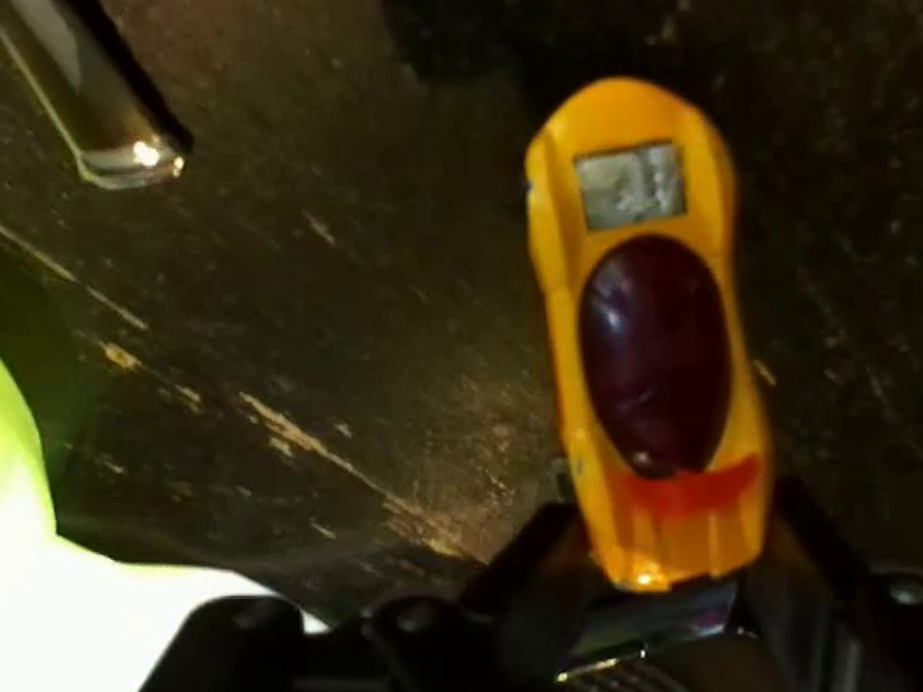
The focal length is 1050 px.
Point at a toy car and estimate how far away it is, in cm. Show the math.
Position in the image: (651, 333)
Edge pixels: (612, 79), (685, 579)
Size in the image = sqrt((685 - 612)^2 + (579 - 79)^2) = 505 px
Real size: about 6.9 cm
Distance from the camera = focal length * real size / size in the image = 1050 * 6.9 / 505 = 14.3 cm
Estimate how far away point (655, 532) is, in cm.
14.6
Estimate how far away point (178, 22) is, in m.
0.15
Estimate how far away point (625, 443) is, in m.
0.14
